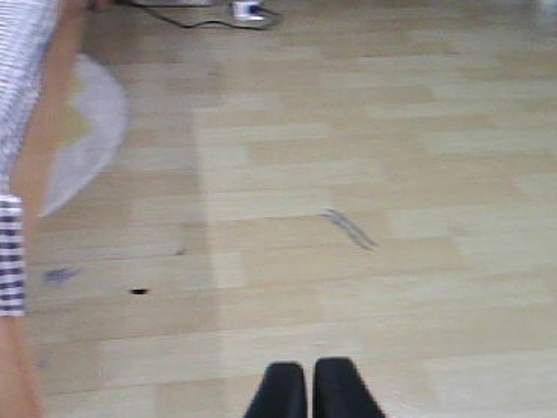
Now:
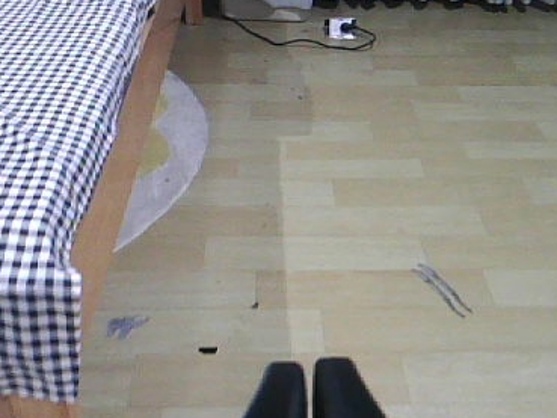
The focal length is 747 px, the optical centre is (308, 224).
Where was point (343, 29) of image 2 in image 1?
[249, 11]
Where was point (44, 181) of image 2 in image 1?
out of view
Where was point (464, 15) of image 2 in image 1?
out of view
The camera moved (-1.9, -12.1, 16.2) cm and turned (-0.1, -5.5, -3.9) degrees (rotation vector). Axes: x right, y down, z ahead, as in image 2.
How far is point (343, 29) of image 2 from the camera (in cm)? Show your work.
In image 1: (249, 11)
Lens distortion: small
Without the rotation = (249, 11) rotated by (0.1, 5.5, 3.9) degrees = (335, 9)
Parallax in y = 9 - 29 = -20 px
Pixels from centre = 9 - 224 = -215 px
Depth = (focal length * move down - pixels from centre * move ahead) / parallax = (747 * (-12.1) - (-215) * 16.2) / (-20) = (-9038.7 - (-3483)) / (-20) = -5555.7 / (-20) = 277.8 cm
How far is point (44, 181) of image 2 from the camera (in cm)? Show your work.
In image 1: out of view, so can't triangulate
Depth by eye ≈ 95.2 cm
